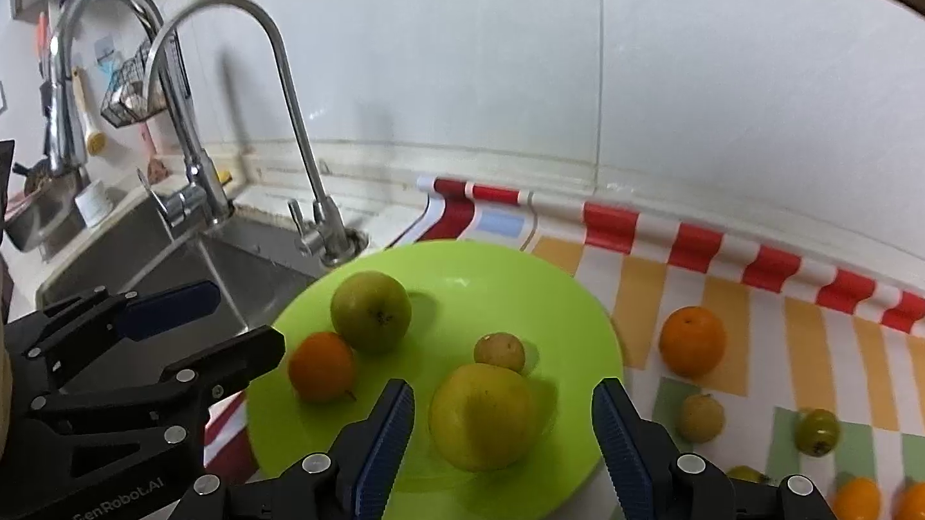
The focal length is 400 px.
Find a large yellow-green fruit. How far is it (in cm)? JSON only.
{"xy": [484, 416], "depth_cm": 15.8}
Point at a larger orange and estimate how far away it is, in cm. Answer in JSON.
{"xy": [691, 341], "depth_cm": 20.1}
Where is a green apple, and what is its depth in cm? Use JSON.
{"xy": [370, 306], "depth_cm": 21.3}
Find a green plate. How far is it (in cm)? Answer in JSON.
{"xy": [466, 288], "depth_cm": 27.4}
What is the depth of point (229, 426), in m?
0.20
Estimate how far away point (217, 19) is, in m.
0.34
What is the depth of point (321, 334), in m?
0.20
